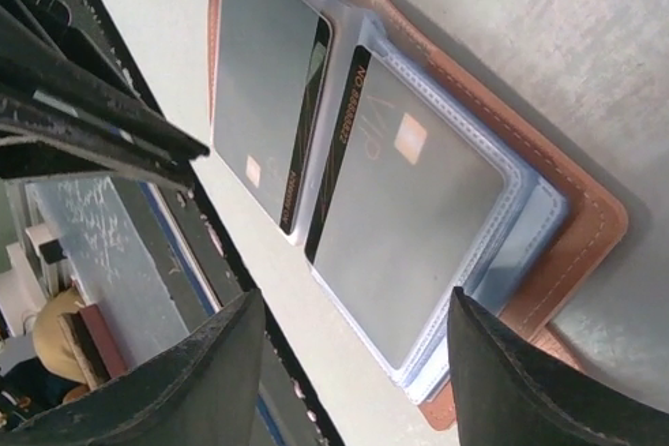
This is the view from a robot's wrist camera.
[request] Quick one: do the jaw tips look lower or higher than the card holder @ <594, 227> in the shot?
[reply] lower
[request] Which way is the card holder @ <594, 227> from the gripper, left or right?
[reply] right
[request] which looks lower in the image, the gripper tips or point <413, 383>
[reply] point <413, 383>
